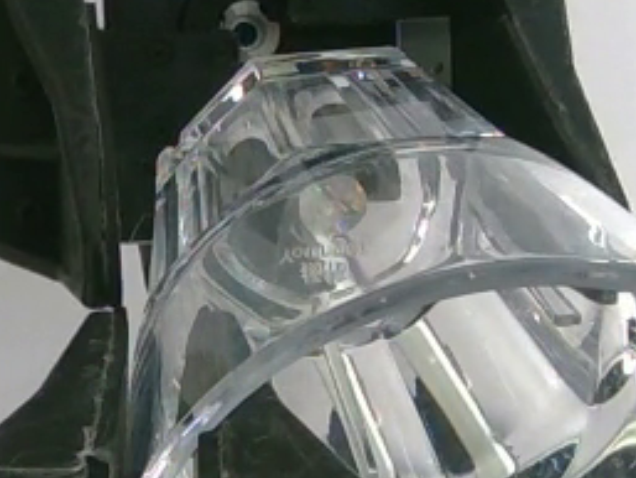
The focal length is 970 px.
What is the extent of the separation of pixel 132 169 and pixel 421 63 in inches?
2.81

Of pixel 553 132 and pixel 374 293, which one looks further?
pixel 553 132

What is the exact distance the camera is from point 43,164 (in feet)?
0.663

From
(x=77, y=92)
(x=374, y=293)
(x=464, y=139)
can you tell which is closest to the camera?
(x=374, y=293)

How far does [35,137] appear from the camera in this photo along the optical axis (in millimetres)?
204

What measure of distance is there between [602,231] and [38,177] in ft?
0.416

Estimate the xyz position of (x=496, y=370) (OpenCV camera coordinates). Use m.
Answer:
(0.026, 0.019, 0.149)

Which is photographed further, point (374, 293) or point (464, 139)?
point (464, 139)

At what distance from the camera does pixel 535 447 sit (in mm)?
146

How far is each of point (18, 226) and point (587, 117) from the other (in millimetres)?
113

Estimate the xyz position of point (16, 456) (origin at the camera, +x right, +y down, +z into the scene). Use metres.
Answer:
(-0.028, 0.020, 0.086)

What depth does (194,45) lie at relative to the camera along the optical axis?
228 mm

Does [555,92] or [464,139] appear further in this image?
[555,92]

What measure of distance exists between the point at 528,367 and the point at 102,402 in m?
0.070

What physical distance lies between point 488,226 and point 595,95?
758 mm

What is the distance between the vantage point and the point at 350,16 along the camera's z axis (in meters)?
0.227

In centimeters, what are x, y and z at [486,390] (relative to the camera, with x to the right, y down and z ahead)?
(2.4, 2.2, 14.9)

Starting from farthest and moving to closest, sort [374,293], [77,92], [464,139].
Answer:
[77,92], [464,139], [374,293]

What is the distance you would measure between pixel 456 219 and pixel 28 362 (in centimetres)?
78.7

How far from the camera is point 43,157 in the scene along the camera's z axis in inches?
7.97

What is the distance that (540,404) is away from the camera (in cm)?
14.7

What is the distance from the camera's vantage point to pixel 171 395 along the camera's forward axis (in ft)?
0.362

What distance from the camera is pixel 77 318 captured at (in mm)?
837
